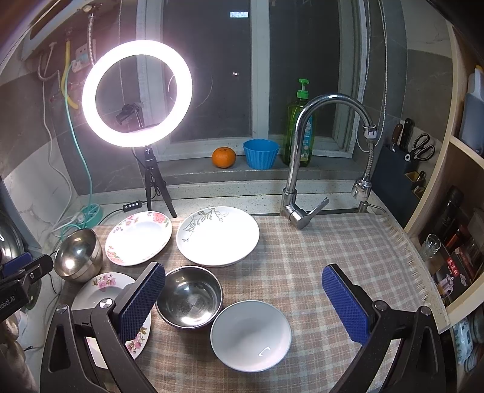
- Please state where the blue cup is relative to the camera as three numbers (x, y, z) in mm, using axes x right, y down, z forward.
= (50, -162, 519)
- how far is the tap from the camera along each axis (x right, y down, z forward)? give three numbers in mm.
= (112, -68, 417)
